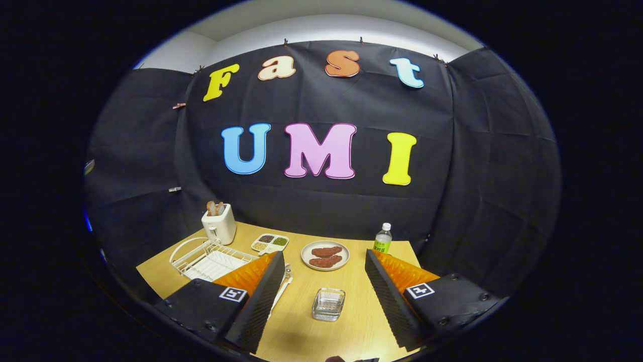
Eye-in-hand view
Prompt: Report the depth value at the bottle at (384,238). Use millimeters.
Response: 535mm.

Prompt: So how far away from us is the spot at pixel (205,138) in this picture (millimeters)?
Response: 822mm.

Prompt: How far is the spot at pixel (294,156) located from the bottle at (384,238) (millimeters)?
Response: 602mm.

